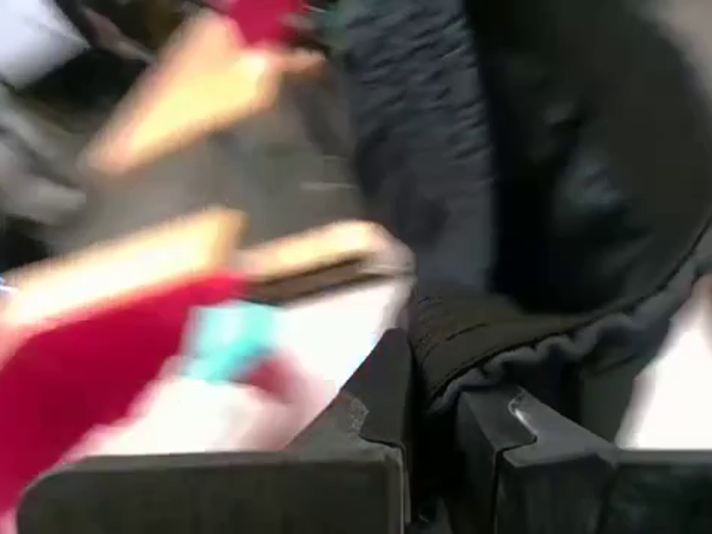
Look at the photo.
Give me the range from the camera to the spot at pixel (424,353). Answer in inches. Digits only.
3.6

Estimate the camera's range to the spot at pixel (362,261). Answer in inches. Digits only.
36.8

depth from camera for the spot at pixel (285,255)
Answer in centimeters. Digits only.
107.3

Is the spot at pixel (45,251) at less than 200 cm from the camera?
No.

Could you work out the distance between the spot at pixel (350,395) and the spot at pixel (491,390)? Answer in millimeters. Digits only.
22

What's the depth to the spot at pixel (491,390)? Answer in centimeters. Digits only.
7.4

